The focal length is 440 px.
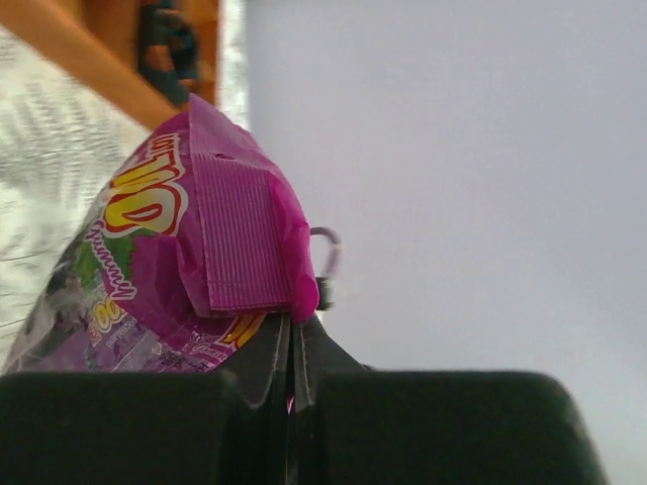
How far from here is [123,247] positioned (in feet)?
0.44

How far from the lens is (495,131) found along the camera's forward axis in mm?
768

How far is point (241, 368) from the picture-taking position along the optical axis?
83 millimetres

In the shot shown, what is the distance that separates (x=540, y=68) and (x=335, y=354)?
81.7 cm

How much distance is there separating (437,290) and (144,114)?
57.7cm

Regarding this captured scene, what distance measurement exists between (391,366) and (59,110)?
2.226 ft

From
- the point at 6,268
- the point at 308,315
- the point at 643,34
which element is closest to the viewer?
the point at 308,315

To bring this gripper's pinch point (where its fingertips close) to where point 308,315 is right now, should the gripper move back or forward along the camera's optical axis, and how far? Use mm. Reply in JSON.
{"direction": "back", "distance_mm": 29}

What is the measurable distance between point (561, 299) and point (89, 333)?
0.80 meters

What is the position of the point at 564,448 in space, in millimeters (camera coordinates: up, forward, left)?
(-14, 31, -17)

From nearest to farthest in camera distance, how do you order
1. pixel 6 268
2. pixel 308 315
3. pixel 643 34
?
pixel 308 315
pixel 6 268
pixel 643 34

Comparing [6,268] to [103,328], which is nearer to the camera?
[103,328]

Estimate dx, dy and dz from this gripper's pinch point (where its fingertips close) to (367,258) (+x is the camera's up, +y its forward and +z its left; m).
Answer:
(-0.009, 0.668, -0.091)

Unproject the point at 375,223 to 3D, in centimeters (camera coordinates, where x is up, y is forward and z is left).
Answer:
(3.4, 81.1, -9.5)

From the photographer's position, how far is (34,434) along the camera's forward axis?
0.096ft

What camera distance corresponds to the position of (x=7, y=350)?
281 mm

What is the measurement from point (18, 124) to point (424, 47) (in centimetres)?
68.0

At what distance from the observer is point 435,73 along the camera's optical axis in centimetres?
78.2

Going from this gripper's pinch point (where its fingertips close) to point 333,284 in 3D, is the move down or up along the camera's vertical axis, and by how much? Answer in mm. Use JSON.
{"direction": "down", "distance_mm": 59}

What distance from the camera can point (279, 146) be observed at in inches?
32.99

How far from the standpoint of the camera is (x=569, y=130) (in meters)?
0.75

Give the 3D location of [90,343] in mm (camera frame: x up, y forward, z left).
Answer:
(-30, 123, 69)

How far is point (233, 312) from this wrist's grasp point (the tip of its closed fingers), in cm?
2.9

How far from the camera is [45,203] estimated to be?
0.32 meters

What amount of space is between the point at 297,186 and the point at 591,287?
54.1 centimetres

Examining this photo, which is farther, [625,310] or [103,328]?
[625,310]

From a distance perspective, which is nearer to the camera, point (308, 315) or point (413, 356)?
point (308, 315)
